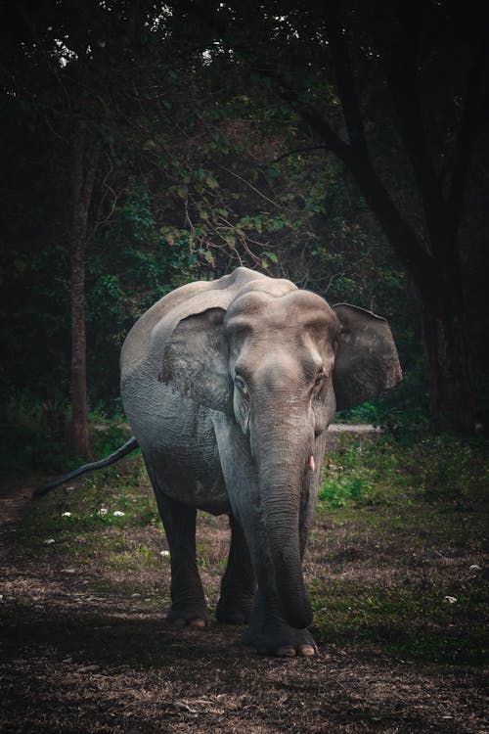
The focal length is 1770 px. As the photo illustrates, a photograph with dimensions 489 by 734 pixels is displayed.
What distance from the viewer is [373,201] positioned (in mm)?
30766

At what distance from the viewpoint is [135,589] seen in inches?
588

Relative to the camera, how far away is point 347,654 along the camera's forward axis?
10461mm

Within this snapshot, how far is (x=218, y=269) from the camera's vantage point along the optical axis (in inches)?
1890

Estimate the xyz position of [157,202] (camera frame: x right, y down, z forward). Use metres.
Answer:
(-2.19, -4.16, 44.72)

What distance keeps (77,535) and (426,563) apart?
4.94 metres

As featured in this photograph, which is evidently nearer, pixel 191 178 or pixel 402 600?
pixel 402 600

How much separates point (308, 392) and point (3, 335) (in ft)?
106

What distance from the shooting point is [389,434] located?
32125mm

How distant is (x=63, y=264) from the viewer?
4234 centimetres

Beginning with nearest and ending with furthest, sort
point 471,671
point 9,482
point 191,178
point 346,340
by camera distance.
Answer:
1. point 471,671
2. point 346,340
3. point 191,178
4. point 9,482

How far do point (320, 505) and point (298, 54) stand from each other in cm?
1150

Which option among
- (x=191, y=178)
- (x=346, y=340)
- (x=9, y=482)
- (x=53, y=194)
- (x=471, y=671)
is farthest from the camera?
(x=53, y=194)

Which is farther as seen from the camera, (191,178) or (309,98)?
(309,98)

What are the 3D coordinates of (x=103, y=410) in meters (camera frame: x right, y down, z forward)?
(-3.52, 1.09, 44.12)

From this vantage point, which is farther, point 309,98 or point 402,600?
point 309,98

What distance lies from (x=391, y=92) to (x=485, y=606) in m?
20.4

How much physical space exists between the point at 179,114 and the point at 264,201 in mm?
19575

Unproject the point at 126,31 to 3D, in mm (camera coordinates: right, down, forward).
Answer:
(-1387, -3942, 20828)

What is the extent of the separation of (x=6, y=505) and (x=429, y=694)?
15783mm

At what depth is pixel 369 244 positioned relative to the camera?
4803cm

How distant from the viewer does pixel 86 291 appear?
43.5 metres

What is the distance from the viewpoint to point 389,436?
31.2m
